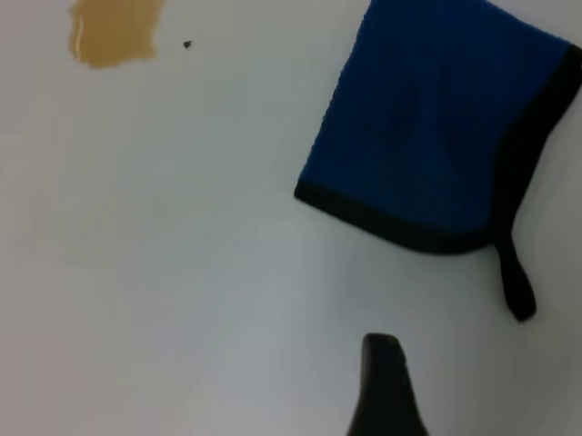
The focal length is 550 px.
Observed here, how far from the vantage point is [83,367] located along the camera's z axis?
29.7cm

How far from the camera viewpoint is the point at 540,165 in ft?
0.942

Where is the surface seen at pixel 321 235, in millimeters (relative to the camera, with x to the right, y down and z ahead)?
(19, 7, 293)

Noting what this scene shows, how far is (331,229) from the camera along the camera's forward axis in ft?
0.960

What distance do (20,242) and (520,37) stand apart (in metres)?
0.285

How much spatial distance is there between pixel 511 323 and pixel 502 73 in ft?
0.421

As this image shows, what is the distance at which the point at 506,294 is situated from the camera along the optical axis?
28.3 centimetres

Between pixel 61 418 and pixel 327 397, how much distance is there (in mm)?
142

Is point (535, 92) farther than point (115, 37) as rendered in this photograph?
No

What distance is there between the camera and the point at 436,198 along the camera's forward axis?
28.5cm

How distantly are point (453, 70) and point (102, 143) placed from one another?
0.191 metres

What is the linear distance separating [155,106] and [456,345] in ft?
0.668

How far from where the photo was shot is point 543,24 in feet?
0.951

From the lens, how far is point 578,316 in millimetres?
281

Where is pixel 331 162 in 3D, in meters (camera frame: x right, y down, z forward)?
(0.024, -0.032, 0.289)

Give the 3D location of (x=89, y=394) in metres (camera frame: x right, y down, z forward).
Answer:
(-0.104, 0.091, 0.296)

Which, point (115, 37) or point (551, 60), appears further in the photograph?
point (115, 37)

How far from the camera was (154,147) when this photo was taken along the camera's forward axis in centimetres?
30.2

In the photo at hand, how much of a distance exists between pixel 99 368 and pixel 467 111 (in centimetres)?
23.6

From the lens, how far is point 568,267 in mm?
283
